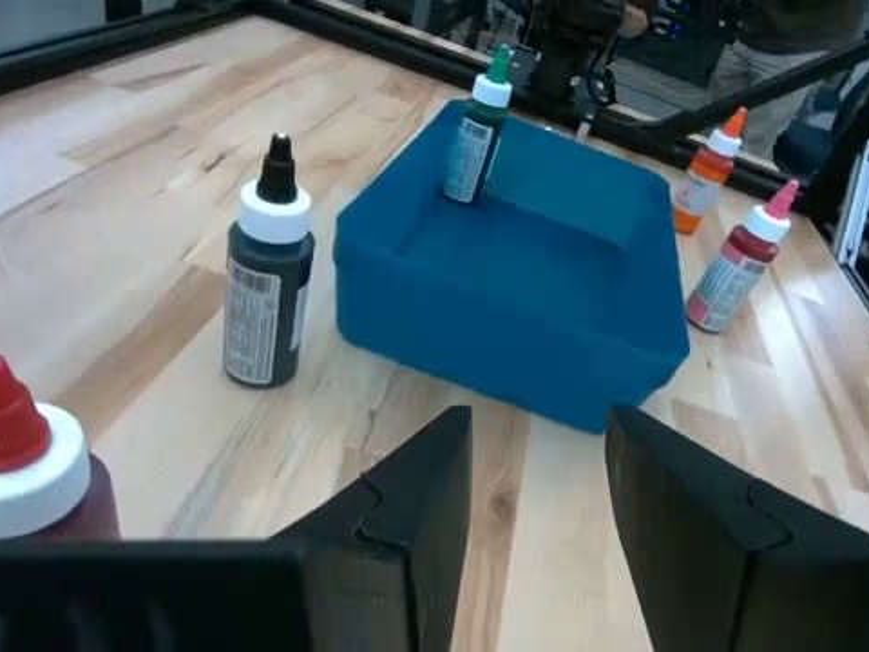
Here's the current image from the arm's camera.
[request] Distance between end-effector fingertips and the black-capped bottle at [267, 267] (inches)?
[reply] 6.7 inches
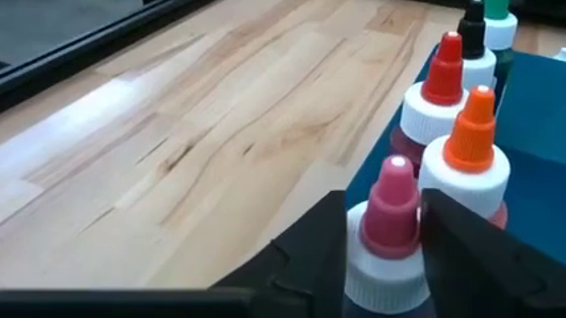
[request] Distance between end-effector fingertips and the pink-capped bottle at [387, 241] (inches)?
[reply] 0.5 inches
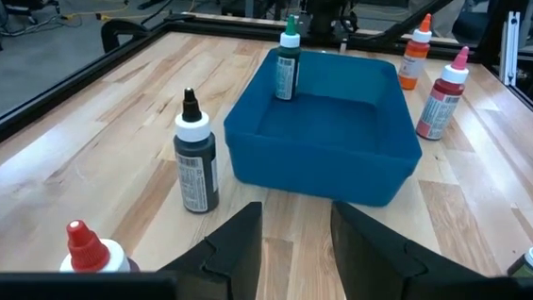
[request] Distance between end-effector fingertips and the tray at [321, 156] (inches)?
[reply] 6.8 inches
